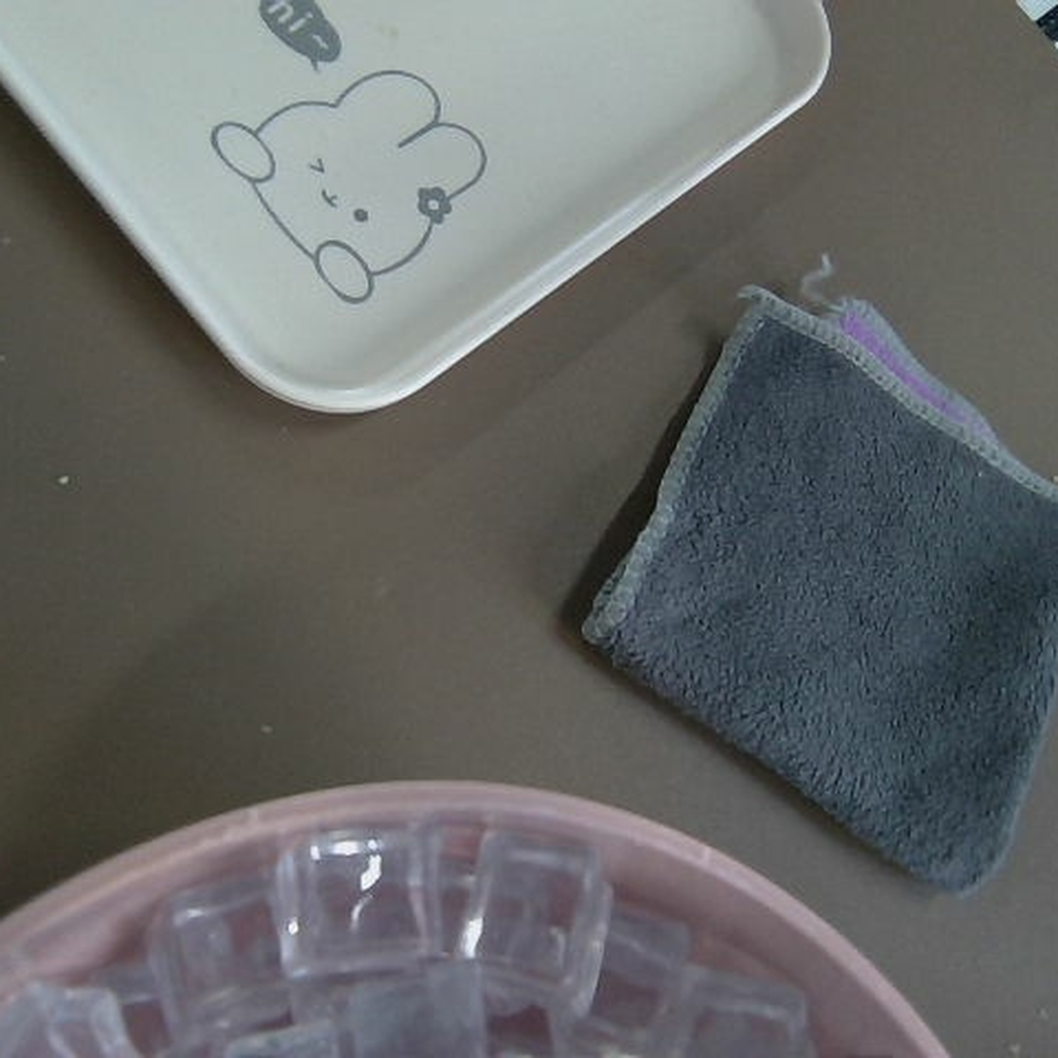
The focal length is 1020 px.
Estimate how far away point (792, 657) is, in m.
0.260
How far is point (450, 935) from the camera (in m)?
0.174
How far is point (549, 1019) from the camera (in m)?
0.178
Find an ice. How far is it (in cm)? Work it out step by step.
Pixel: (353, 909)
Opposite edges: (278, 906), (423, 895)
Size in the image = √((423 - 278)² + (906 - 895)²) = 145 px
True size ≈ 2.4 cm
Distance from the camera = focal length · true size / size in the image = 1020 · 2.4 / 145 = 16.9 cm
